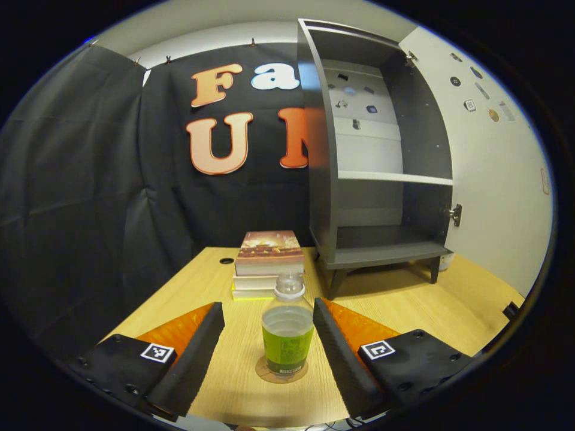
Could you tell me how far apart the grey cabinet @ (380,161) and the spot at (404,219) really are? Measure in inches.

10.8 in

Tell me whether the spot at (112,285) is closer to the camera than the bottle @ (287,335). (Y/N)

N

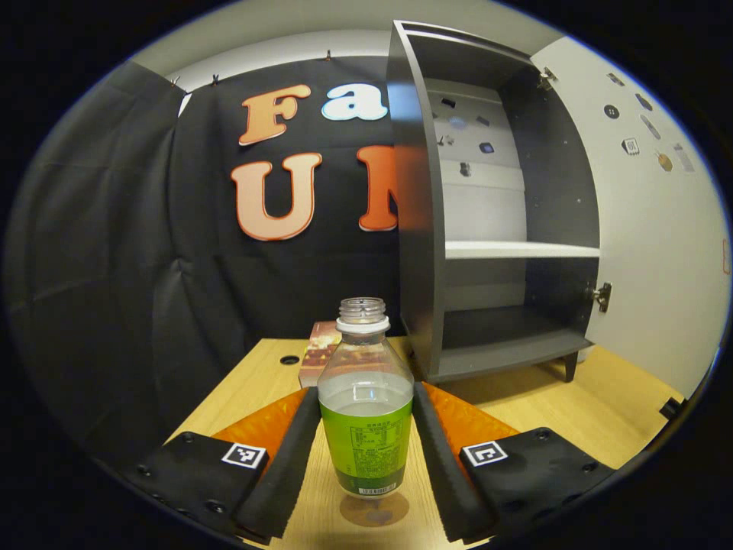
Could you tell me how far apart the grey cabinet @ (511,252) and the brown box @ (318,351) really are? Measure in inches.

16.4 in

Tell me whether the spot at (395,123) is closer to the camera than the grey cabinet @ (511,252). (Y/N)

N

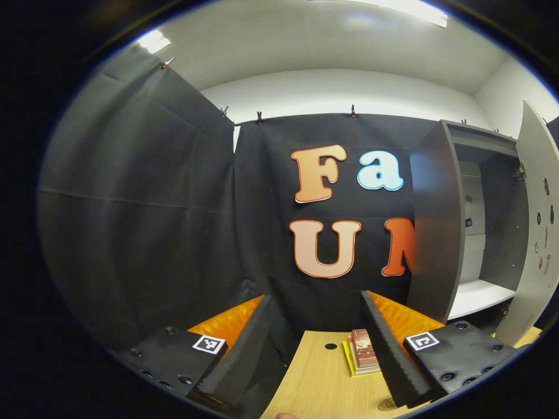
Could you tell me how far apart the cabinet @ (442,220) and the spot at (294,96) really are? Measure in inches.

57.1 in

Tell me whether the cabinet @ (442,220) is closer to the camera than the spot at (335,73). (Y/N)

Y

